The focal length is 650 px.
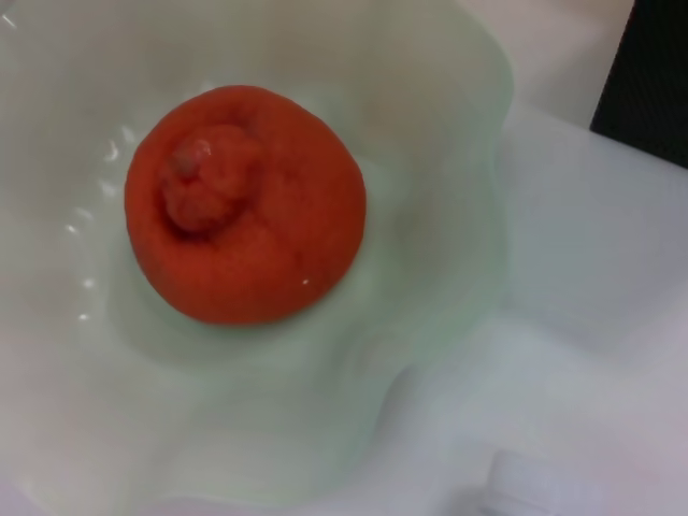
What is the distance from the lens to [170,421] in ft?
0.76

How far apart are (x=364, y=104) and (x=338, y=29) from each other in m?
0.03

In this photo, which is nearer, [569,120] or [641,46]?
[641,46]

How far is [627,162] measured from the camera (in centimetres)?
24.4

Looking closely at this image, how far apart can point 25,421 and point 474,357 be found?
154mm

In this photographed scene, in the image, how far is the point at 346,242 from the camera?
224 mm

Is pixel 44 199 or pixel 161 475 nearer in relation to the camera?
pixel 161 475

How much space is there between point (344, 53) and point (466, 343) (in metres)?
0.12

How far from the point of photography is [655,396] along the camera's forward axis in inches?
8.58

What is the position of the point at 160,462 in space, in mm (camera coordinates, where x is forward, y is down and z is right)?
(218, 67, -58)

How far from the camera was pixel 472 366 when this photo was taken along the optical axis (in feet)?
0.76

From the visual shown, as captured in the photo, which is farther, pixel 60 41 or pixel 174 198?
pixel 60 41

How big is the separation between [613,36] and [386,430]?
0.18 m

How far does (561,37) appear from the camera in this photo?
0.27 metres

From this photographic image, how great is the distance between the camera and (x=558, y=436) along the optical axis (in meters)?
0.22

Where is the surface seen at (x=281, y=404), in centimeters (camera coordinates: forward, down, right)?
(22.9, 5.0, -1.9)

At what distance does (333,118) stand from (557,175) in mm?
89

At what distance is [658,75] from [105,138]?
208mm

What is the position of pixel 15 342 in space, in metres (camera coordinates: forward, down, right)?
(0.239, 0.029, -0.116)

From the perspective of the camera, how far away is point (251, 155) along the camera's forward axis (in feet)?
0.66

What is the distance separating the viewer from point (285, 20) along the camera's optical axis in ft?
0.84
